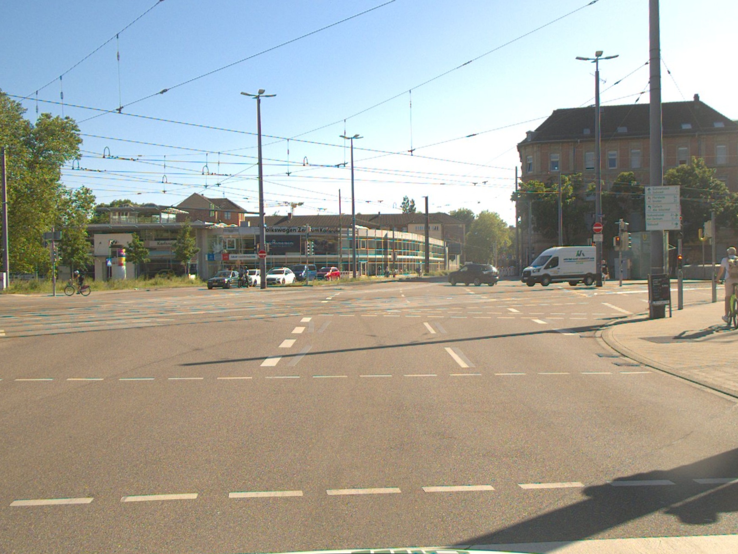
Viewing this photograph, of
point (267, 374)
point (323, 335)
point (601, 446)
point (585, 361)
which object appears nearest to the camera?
point (601, 446)

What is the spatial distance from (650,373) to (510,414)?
14.8 ft

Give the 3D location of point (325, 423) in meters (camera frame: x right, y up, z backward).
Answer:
(-0.44, -1.42, -7.63)

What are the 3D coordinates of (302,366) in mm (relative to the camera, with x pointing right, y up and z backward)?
(-1092, -1390, -12193)

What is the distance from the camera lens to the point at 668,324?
1929cm

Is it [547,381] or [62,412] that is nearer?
[62,412]

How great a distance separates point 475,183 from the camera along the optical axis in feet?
126

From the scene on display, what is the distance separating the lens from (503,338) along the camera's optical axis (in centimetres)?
1699

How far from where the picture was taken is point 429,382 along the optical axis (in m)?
10.4

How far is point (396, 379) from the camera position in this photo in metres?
10.8

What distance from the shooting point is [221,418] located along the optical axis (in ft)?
25.7

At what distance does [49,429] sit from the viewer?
23.8ft

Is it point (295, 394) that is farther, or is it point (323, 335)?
point (323, 335)

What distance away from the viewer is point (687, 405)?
28.7 ft

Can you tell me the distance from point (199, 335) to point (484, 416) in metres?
10.6

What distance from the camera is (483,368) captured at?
1198 cm

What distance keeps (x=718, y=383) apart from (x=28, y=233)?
7962cm

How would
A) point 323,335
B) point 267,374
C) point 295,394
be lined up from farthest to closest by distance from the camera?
point 323,335 > point 267,374 > point 295,394

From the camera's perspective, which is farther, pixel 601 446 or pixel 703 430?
pixel 703 430

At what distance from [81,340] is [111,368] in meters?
4.60

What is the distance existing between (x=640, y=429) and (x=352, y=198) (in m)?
69.9

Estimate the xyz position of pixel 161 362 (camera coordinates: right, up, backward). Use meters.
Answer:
(-3.56, -1.38, -12.76)

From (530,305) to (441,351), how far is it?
45.9 ft
